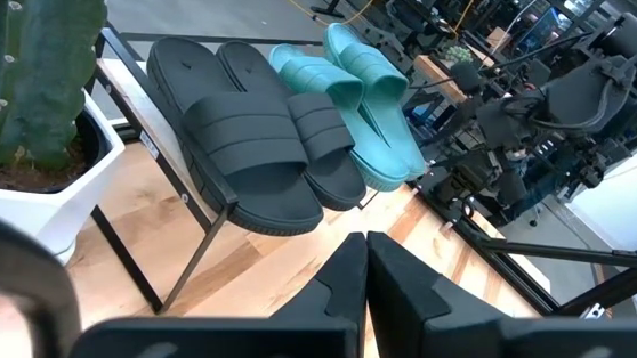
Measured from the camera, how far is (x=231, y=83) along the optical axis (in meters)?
0.383

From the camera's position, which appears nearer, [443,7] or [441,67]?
[441,67]

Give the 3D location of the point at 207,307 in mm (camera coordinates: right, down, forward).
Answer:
(-119, 138, 399)

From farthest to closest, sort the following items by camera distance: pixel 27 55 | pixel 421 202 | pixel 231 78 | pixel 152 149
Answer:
pixel 421 202 > pixel 231 78 > pixel 152 149 > pixel 27 55

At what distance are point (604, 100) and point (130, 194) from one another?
0.523 metres

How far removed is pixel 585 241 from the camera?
3.709 m

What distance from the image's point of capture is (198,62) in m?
0.376

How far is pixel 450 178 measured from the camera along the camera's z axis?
0.824 meters

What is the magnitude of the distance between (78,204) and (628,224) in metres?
4.735

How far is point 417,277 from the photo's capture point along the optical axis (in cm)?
7.2

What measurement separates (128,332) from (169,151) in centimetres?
29.8

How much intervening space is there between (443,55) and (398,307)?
2.366 meters

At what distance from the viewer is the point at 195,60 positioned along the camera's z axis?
375mm

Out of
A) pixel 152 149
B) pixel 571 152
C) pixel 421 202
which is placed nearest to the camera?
pixel 152 149

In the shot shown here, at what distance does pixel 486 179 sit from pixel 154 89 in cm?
65.5

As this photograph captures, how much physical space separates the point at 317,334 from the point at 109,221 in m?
0.434

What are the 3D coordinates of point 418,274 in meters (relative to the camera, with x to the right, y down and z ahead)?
(0.020, 0.019, 0.073)

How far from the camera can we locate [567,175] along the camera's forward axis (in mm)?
1948

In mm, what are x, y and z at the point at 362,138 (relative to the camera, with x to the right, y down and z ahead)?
(54, -49, 451)

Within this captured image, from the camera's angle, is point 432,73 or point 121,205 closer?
point 121,205

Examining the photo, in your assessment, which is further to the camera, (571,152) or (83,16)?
(571,152)

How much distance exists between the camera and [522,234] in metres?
3.041

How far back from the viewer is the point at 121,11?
2239 millimetres
